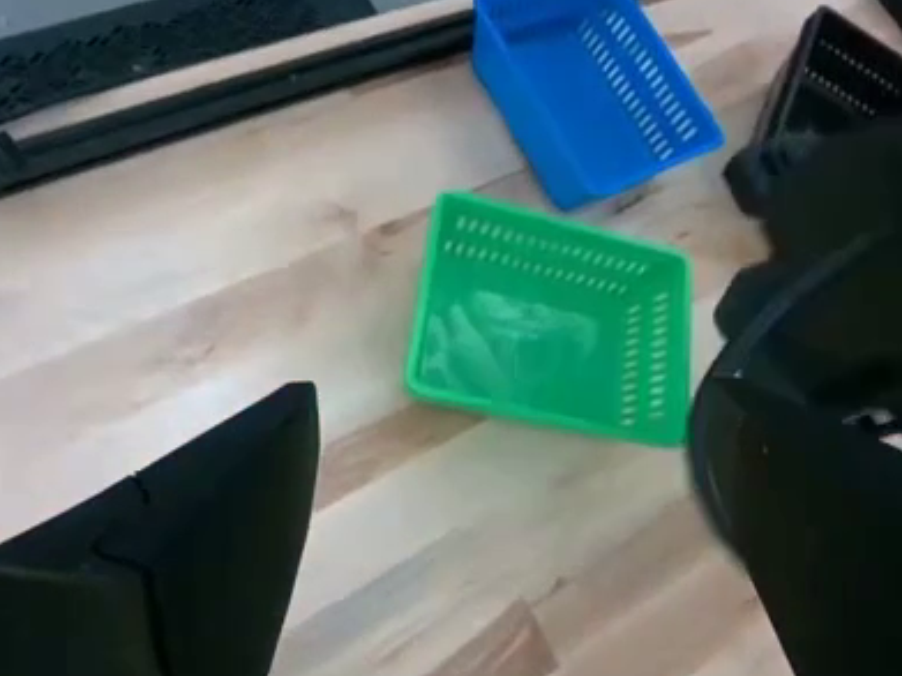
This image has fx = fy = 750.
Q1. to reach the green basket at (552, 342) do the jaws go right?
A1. yes

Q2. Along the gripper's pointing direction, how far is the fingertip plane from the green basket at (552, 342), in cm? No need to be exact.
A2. 32 centimeters

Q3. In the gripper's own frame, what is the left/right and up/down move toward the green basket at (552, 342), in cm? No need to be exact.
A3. right: 6 centimeters and down: 13 centimeters

